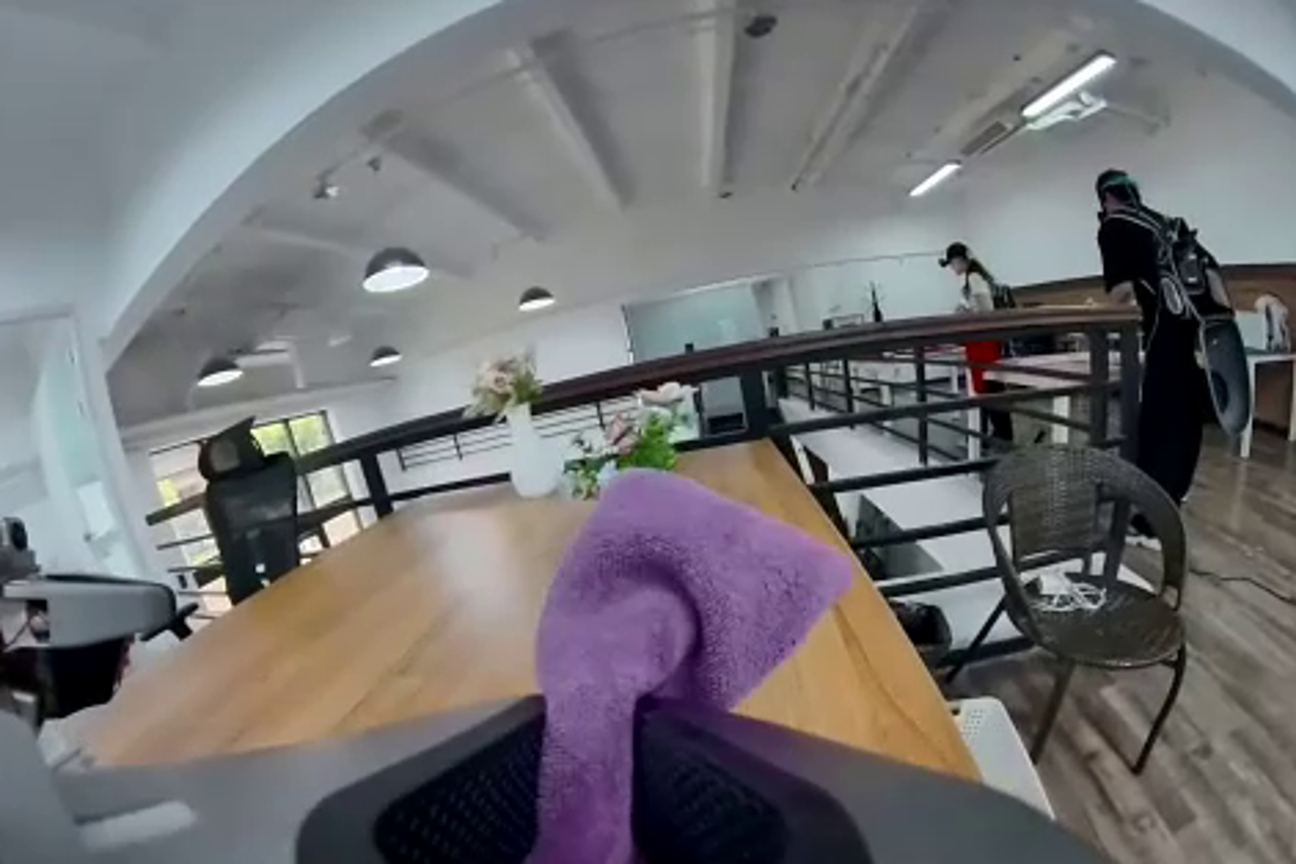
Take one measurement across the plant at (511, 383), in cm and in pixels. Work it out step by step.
Real size: about 13.3 cm
Edges: (472, 393), (537, 378)
Size in the image = sqrt((537 - 472)^2 + (393 - 378)^2) = 67 px
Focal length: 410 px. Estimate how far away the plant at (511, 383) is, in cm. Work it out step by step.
Depth = focal length * real size / size in the image = 410 * 13.3 / 67 = 81.4 cm
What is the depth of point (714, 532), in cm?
10.8
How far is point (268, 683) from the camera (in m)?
0.381
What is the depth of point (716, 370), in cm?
98.9
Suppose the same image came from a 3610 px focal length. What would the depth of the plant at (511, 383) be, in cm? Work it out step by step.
Depth = focal length * real size / size in the image = 3610 * 13.3 / 67 = 716.6 cm
